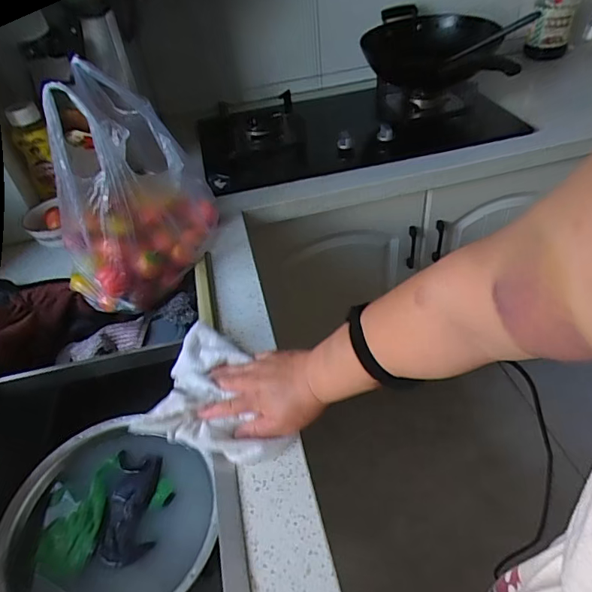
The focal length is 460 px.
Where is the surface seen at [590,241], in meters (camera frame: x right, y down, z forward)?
(0.132, -0.024, 0.205)

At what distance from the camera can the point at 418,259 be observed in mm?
1155

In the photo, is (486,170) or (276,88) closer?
(486,170)

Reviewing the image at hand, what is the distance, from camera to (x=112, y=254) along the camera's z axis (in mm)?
684

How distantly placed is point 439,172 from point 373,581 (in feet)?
3.18

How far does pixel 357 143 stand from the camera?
104.4 cm

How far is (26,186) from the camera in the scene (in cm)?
90.0

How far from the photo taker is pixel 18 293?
2.536ft

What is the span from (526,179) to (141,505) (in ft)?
3.46

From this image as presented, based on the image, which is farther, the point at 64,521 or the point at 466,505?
the point at 466,505

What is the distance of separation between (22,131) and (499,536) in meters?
1.42

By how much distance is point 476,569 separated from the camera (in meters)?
1.12

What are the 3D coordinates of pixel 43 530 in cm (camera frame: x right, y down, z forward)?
(-33.0, 30.7, 59.8)

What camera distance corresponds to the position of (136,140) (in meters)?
0.78

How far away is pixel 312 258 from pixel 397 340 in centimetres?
72.1

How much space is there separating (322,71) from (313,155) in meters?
0.55

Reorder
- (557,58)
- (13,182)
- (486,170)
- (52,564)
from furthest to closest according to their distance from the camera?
(557,58) > (486,170) > (13,182) > (52,564)

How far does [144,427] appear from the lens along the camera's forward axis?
54.5cm

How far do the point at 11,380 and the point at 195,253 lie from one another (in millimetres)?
332

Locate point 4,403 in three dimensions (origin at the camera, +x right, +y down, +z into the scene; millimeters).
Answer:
(-462, 171, 723)

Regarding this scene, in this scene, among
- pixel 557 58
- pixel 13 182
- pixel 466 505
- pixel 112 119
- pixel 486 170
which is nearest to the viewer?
pixel 112 119

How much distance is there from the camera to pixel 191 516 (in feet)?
2.01
